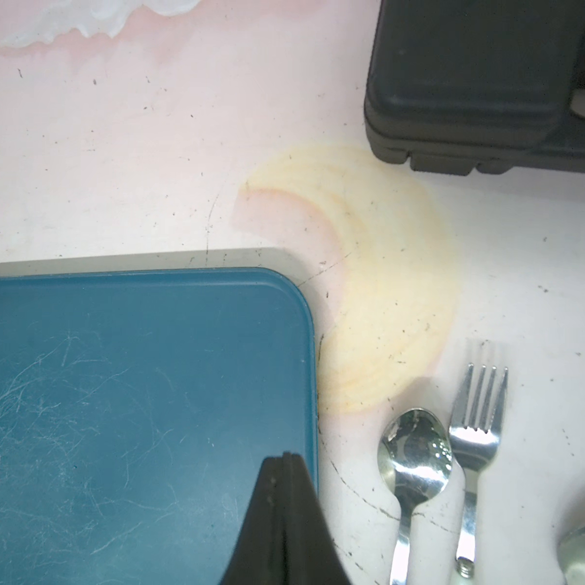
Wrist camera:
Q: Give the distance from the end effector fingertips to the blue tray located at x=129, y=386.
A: About 7 inches
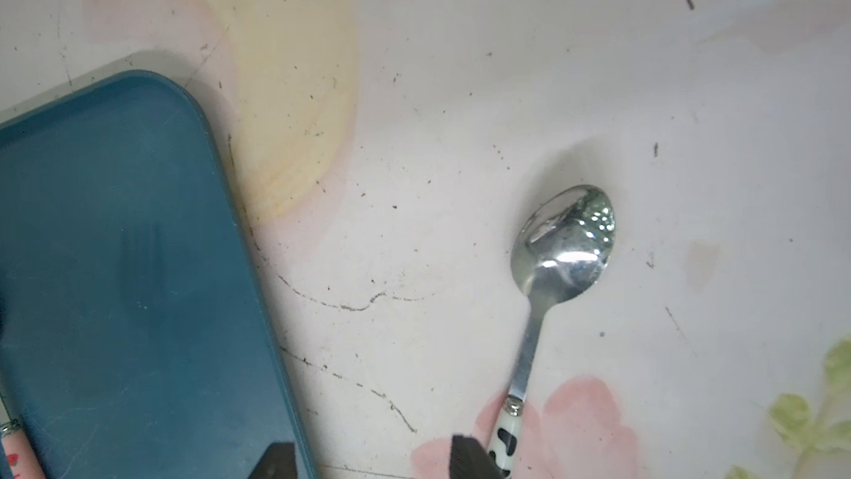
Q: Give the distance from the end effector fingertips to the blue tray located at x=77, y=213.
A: About 8 inches
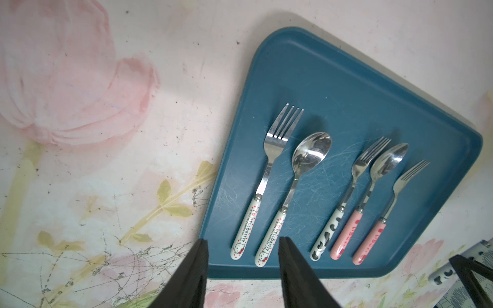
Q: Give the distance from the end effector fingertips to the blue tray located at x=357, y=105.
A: About 7 inches
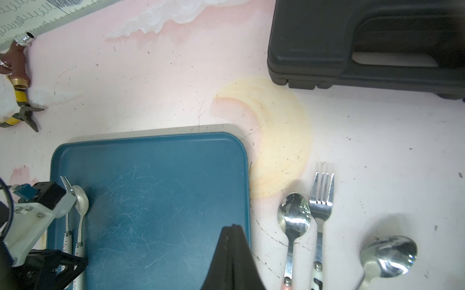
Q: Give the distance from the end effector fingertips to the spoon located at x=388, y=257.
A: About 7 inches
